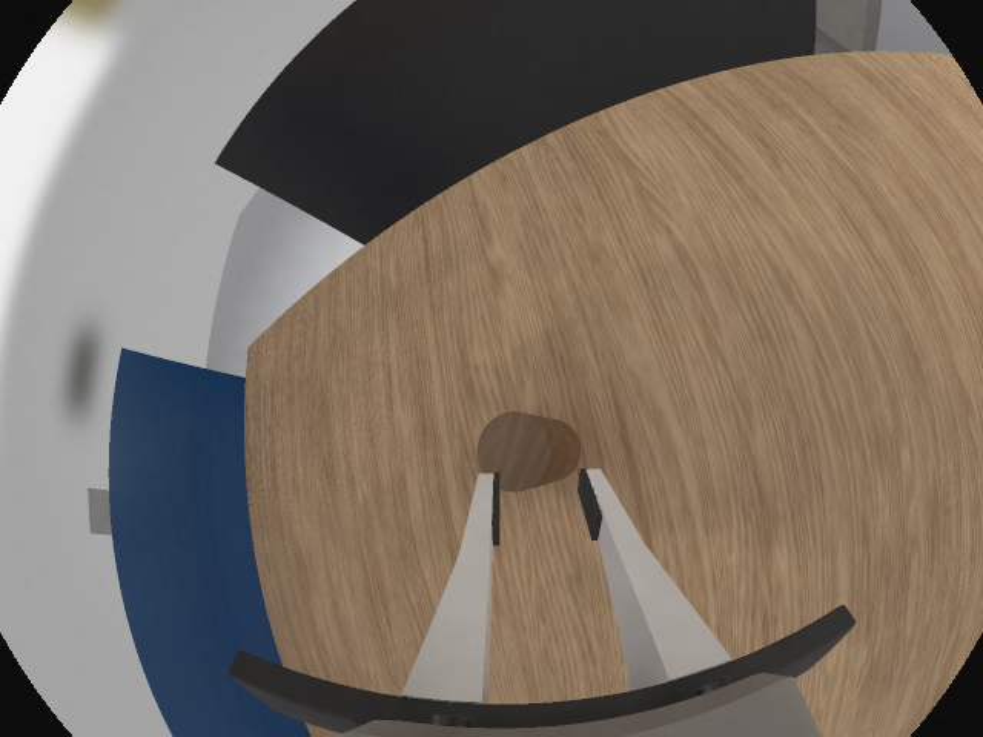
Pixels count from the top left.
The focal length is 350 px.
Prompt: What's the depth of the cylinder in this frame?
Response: 4.8 inches.

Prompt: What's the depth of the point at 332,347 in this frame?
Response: 10.5 inches.

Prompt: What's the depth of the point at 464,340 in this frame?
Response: 7.8 inches.

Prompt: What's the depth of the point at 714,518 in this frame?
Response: 4.6 inches.

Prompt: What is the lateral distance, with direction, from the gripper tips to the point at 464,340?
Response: Left 1.3 inches.

